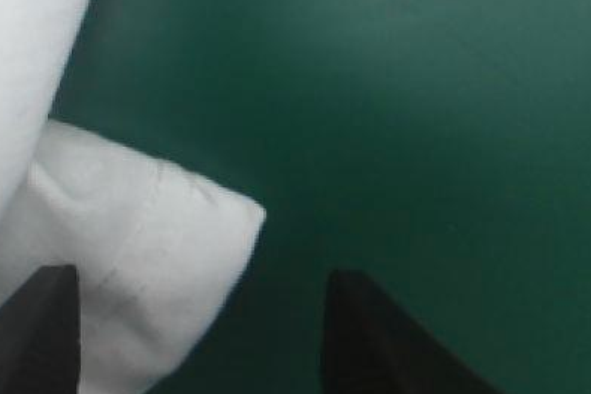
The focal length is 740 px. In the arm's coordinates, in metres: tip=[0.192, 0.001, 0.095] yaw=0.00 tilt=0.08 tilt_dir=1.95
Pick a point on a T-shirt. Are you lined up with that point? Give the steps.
T-shirt: pixel (150, 229)
Going straight down, the gripper lands at: (201, 298)
Error right in the image ≈ -0.009 m
Error up in the image ≈ 0.013 m
Image right, in the arm's axes = (cos(yaw), sin(yaw)) = (cos(0.00), sin(0.00)) = (1.000, 0.000)
Image up, in the arm's axes = (-sin(yaw), cos(yaw)) = (0.000, 1.000)
Move = error right × image right + error up × image up = -0.009 × (1.000, 0.000) + 0.013 × (0.000, 1.000) = (-0.009, 0.013) m
New position = tip + move = (0.192, 0.001) + (-0.009, 0.013) = (0.183, 0.014) m
Length of the move = √((-0.009)² + 0.013²) = 0.016 m
Lined up (within 0.02 m)? 0.016 < 0.02, so yes
